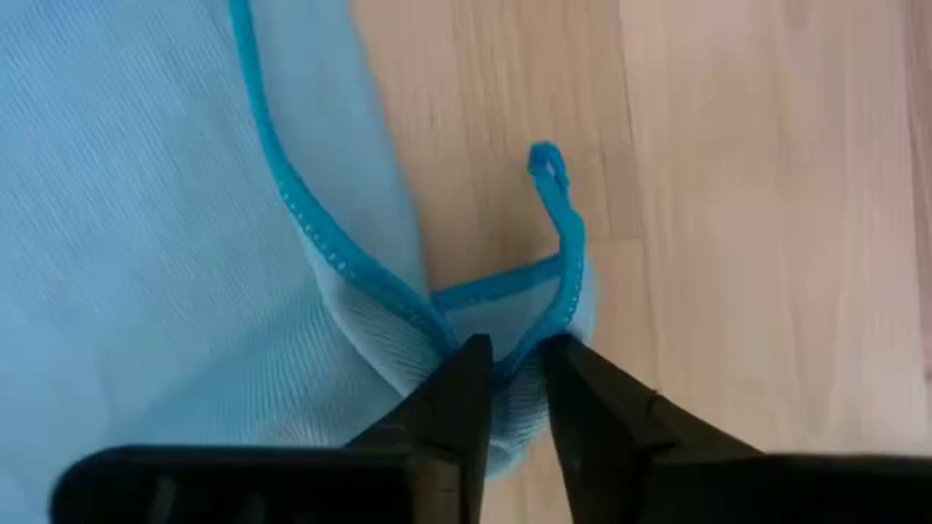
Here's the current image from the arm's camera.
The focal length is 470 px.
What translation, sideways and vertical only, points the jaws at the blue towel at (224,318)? 6.9 cm left / 0.5 cm up.
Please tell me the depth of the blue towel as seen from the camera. 11.2 cm.
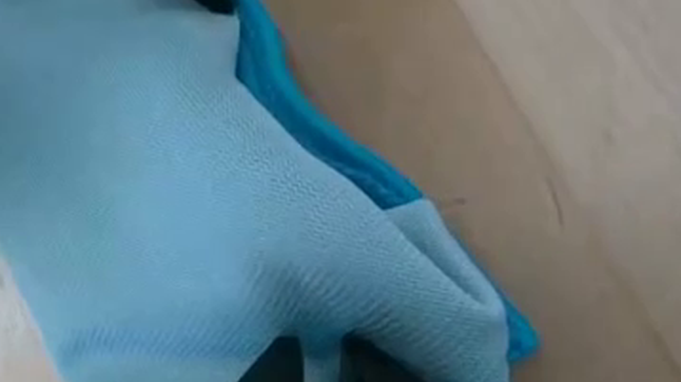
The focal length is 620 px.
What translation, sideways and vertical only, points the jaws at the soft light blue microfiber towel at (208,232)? 2.3 cm left / 2.1 cm up.
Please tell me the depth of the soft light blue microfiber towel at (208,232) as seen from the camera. 12.1 cm.
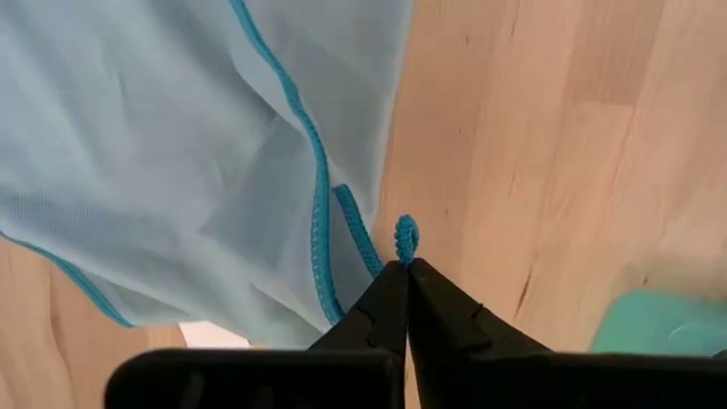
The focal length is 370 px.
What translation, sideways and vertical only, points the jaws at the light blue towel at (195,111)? 9.8 cm left / 3.8 cm up.
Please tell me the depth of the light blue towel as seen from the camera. 18.8 cm.
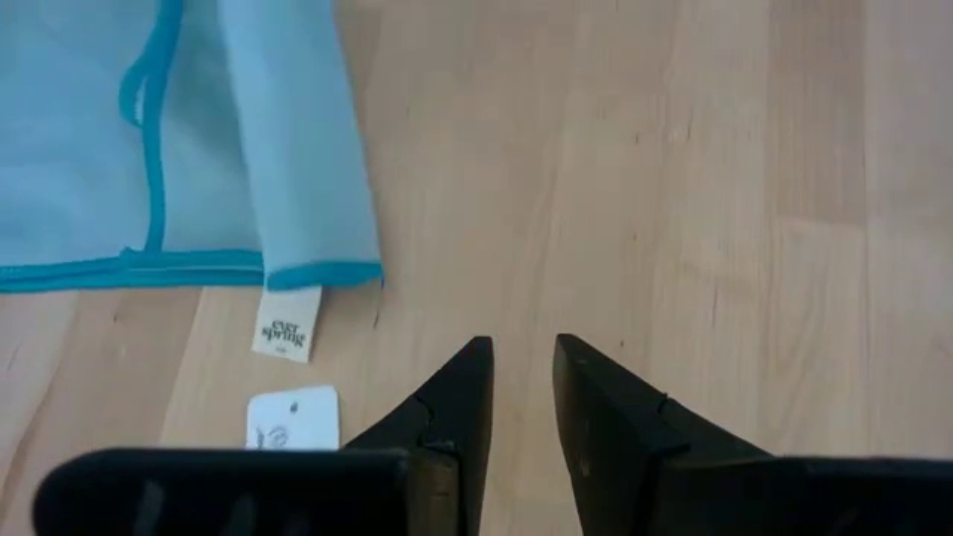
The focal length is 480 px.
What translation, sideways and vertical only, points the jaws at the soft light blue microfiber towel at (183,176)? 14.1 cm left / 2.4 cm up.
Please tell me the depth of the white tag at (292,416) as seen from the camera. 18.9 cm.
